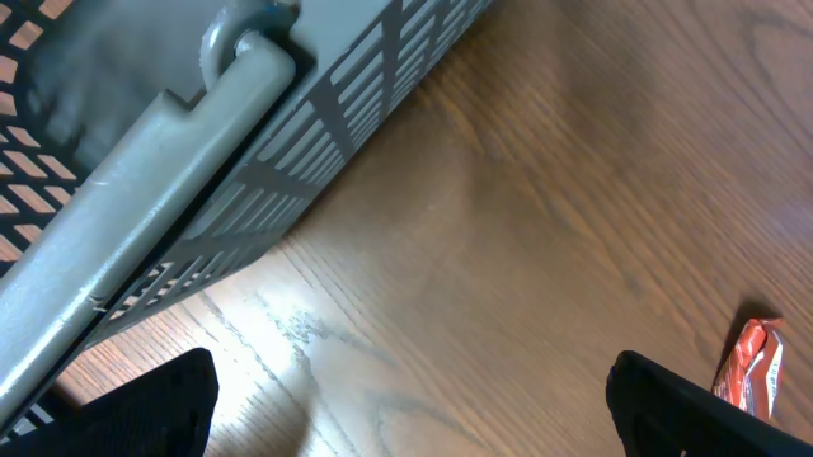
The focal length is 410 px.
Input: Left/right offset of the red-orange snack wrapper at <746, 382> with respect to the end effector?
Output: Roughly 27.0 cm right for the red-orange snack wrapper at <746, 382>.
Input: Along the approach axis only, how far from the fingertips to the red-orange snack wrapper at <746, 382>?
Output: I'd say 16.9 cm.
